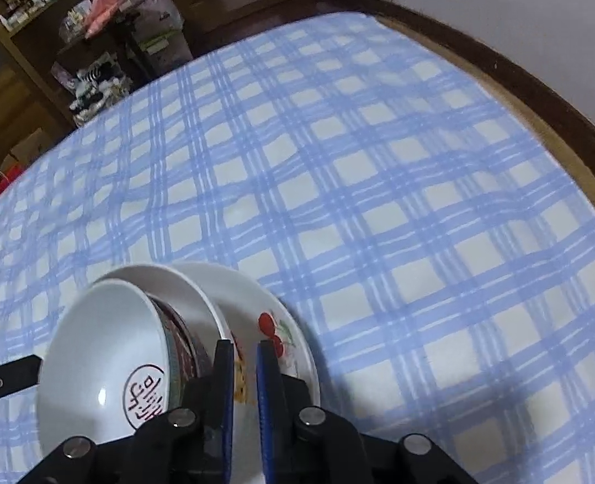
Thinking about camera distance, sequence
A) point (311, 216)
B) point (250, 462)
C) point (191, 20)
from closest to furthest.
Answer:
point (250, 462) < point (311, 216) < point (191, 20)

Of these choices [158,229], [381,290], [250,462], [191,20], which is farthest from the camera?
[191,20]

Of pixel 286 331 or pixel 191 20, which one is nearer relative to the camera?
pixel 286 331

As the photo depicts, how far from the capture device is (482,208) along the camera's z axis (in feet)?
0.753

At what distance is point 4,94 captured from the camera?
0.984 meters

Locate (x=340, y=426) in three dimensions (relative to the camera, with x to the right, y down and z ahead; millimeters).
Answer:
(12, 44, 74)

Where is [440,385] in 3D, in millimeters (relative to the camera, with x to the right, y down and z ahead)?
(84, 79, 171)

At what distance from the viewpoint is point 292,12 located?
165.0 centimetres

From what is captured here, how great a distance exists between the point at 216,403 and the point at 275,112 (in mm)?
306

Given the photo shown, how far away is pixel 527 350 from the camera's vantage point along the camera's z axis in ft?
0.548

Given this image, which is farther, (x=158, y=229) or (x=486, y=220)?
(x=158, y=229)

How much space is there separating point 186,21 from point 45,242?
1833 mm

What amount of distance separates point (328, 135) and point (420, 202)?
0.108 meters

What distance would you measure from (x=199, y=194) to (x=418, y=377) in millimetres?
233

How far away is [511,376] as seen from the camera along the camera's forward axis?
0.161 metres

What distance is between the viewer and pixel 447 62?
34.2 cm

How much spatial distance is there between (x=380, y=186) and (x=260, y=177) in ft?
0.336

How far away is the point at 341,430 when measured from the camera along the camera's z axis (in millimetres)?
72

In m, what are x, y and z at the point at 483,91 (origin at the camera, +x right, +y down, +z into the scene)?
(0.210, -0.164, 0.307)

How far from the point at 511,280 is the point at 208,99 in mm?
375

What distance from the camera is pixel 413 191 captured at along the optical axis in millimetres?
247

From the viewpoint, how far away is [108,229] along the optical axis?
299 millimetres

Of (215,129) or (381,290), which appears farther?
(215,129)
